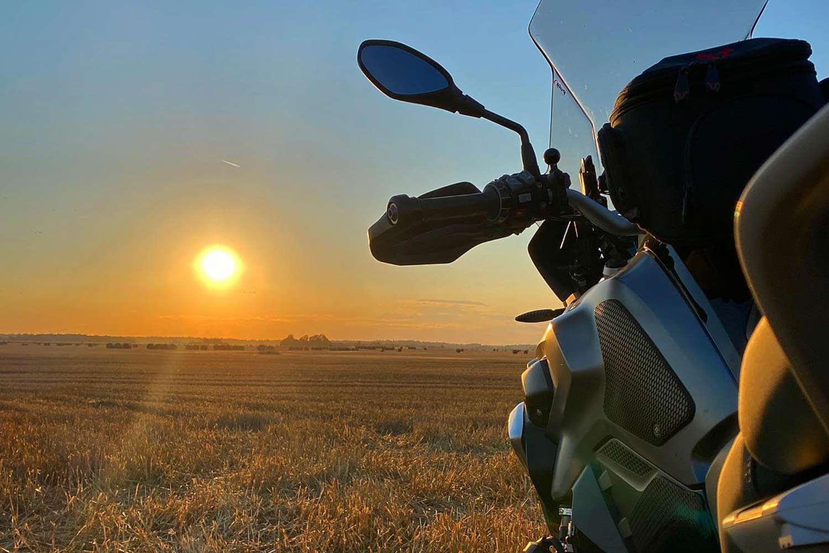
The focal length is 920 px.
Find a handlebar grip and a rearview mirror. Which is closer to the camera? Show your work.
Handlebar grip: at (442, 207), depth ≈ 90.3 cm
Rearview mirror: at (429, 86), depth ≈ 111.0 cm
Comparison: 90.3 < 111.0
Closer: handlebar grip
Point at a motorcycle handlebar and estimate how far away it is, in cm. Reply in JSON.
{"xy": [505, 207], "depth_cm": 93.4}
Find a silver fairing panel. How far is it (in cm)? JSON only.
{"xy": [591, 379], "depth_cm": 89.7}
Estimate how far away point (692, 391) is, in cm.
78.4
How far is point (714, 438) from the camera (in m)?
0.77
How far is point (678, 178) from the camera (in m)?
0.82
